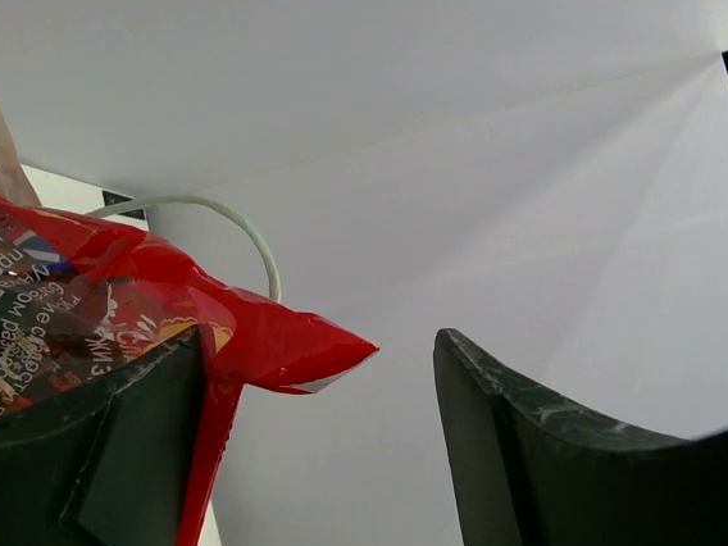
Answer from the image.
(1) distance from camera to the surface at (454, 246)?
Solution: Looks like 84.0 centimeters.
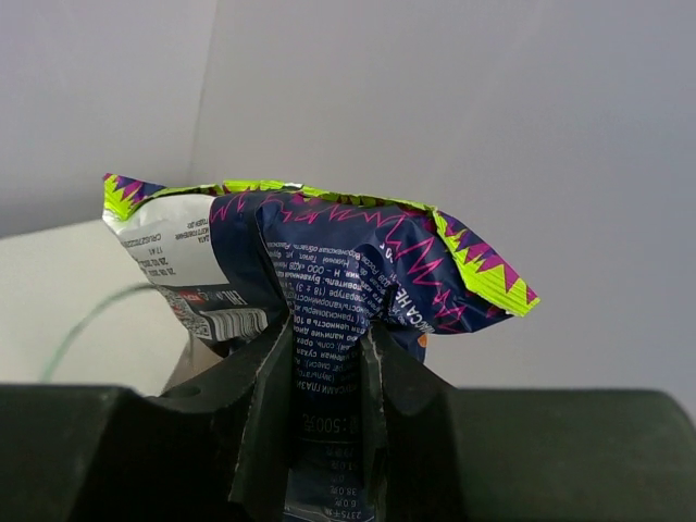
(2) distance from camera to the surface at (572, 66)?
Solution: Looks like 32.5 centimeters.
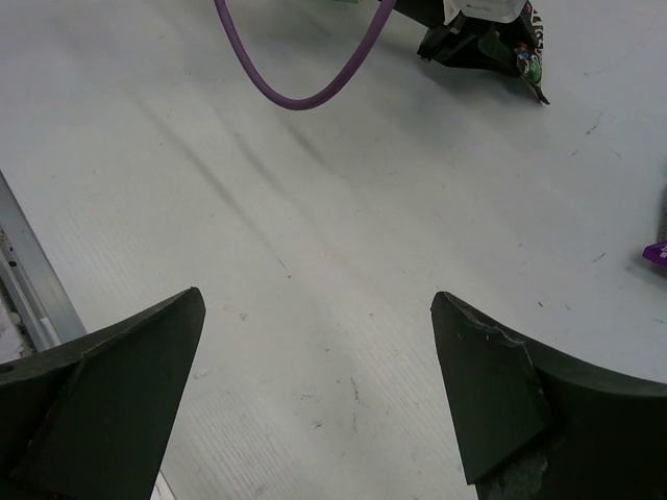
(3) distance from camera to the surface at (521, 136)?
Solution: Looks like 38.3 centimeters.
